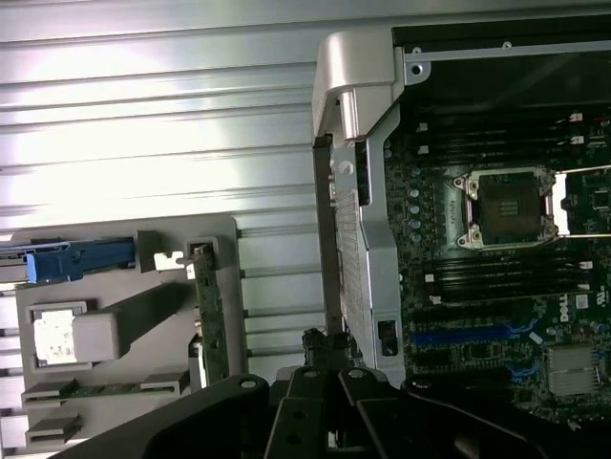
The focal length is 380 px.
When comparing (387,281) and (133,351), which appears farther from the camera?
(133,351)

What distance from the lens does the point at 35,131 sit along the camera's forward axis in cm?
36.5

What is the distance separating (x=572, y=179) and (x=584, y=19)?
0.20m

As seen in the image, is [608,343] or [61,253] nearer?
[61,253]

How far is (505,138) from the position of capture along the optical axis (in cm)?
35.0

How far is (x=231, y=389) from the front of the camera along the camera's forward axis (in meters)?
0.10

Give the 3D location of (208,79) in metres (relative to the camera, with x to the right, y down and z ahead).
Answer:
(-0.093, -0.149, 0.363)

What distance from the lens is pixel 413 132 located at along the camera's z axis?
34.4 cm

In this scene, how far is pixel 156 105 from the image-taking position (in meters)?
0.36

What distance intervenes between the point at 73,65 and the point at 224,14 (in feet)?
0.51

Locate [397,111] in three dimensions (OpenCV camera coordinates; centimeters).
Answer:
(5.4, -7.1, 21.7)

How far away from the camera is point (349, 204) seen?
250 millimetres

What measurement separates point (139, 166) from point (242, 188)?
4.03 inches

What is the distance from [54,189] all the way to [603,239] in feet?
1.76

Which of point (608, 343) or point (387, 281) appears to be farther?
point (608, 343)

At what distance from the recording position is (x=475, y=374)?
0.36 meters

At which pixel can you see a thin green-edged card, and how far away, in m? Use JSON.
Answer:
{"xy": [206, 307], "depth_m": 0.297}

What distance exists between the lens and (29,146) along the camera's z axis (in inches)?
14.39
